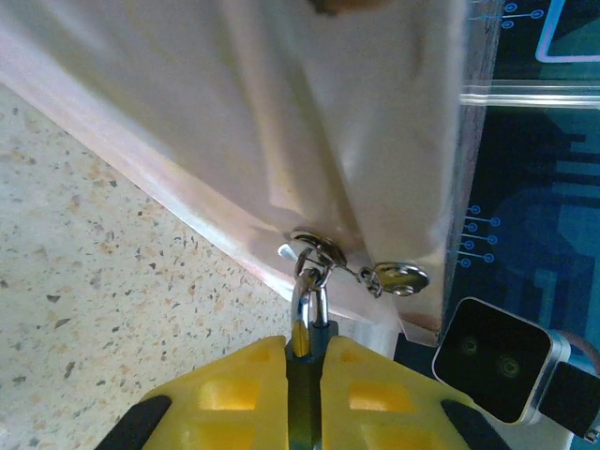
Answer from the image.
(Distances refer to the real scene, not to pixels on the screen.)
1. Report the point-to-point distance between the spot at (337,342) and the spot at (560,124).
roughly 84.0 cm
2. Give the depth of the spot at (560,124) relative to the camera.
roughly 71.5 cm
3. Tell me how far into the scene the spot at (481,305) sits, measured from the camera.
roughly 17.2 cm
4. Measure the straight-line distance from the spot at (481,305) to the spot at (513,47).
roughly 66.7 cm
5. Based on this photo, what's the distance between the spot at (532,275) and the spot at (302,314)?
roughly 73.4 cm
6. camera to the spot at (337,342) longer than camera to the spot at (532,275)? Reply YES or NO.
NO
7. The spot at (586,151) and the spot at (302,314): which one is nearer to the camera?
the spot at (302,314)
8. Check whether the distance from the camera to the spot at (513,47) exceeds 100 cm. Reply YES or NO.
NO
